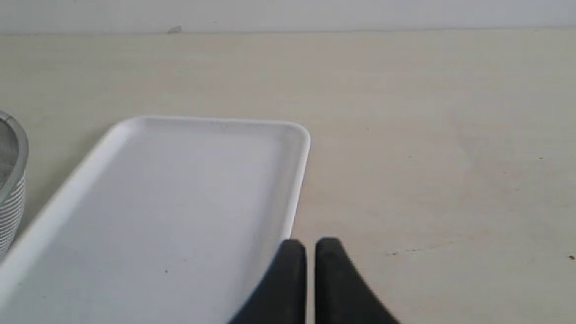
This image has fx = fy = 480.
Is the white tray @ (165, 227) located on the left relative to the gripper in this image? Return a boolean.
True
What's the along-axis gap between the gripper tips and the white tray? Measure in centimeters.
23.6
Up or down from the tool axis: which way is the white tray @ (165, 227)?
down
